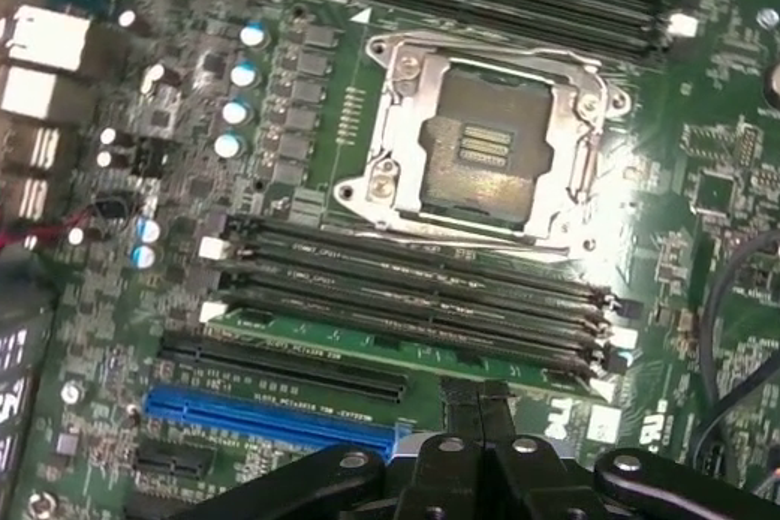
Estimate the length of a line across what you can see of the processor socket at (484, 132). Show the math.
Actual size ≈ 7.4 cm
Endpoints: (468, 241), (497, 47)
Size in the image = sqrt((497 - 468)^2 + (241 - 47)^2) = 196 px
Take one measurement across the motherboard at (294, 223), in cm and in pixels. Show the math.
Actual size ≈ 25.4 cm
Endpoints: (19, 163), (698, 312)
Size in the image = sqrt((698 - 19)^2 + (312 - 163)^2) = 695 px
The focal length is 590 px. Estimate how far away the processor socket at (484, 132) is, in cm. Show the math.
Distance = focal length * actual size / size in the image = 590 * 7.4 / 196 = 22.3 cm
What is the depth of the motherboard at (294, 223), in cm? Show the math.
Distance = focal length * actual size / size in the image = 590 * 25.4 / 695 = 21.6 cm
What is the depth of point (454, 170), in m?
0.221
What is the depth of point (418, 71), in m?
0.218
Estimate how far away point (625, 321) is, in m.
0.223
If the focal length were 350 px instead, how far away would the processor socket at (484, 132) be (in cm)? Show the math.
Distance = focal length * actual size / size in the image = 350 * 7.4 / 196 = 13.2 cm
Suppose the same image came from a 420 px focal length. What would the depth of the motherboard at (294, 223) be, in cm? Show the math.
Distance = focal length * actual size / size in the image = 420 * 25.4 / 695 = 15.3 cm
